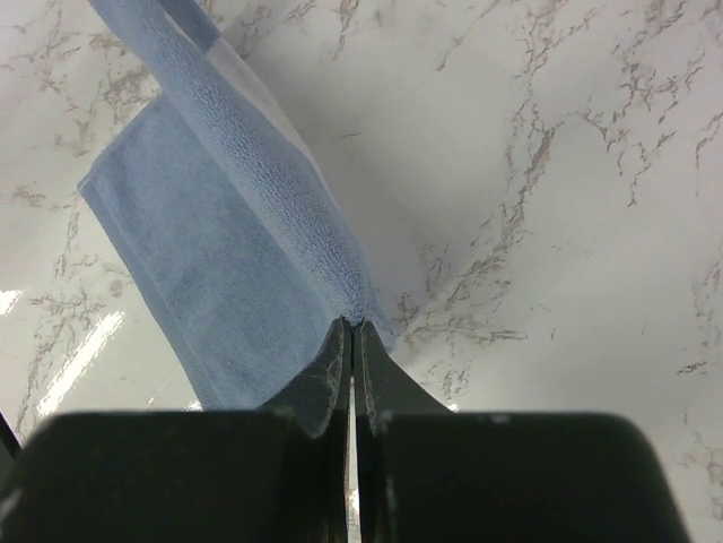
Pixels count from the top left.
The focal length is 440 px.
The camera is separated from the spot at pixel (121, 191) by 33 centimetres.
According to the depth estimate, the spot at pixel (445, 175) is 25 centimetres from the camera.
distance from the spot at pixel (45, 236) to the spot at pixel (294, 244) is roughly 30 centimetres
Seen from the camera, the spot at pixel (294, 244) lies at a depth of 17 centimetres.
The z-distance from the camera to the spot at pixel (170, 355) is 32 centimetres.
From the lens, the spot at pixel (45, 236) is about 36 centimetres away.
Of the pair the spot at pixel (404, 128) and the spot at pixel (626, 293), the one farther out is the spot at pixel (404, 128).
